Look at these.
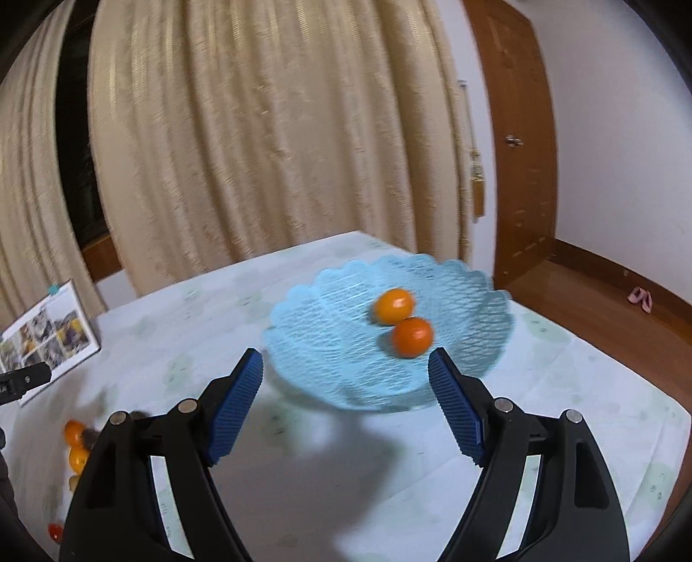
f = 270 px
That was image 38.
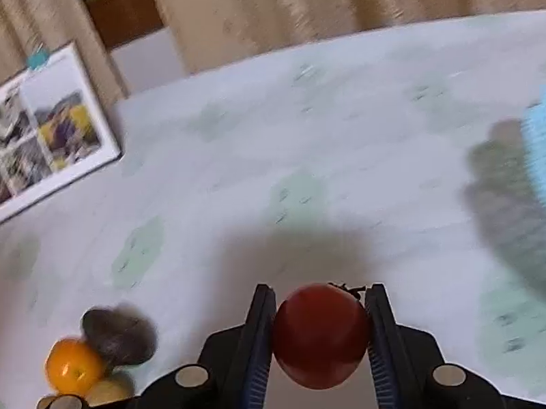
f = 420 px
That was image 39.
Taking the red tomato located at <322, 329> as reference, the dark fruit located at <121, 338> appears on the left side in the photo.
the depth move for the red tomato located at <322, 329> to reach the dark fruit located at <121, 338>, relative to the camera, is farther
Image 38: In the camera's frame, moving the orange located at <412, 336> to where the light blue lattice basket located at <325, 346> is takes 7.6 centimeters to the left, 1.8 centimeters down and 4.3 centimeters forward.
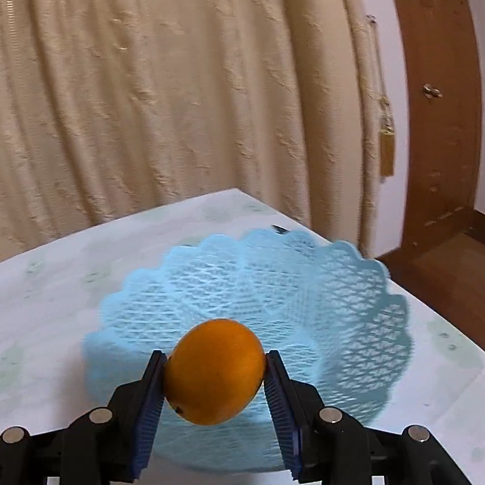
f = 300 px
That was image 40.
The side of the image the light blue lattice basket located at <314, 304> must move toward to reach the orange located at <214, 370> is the left.
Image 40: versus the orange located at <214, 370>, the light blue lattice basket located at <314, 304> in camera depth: farther
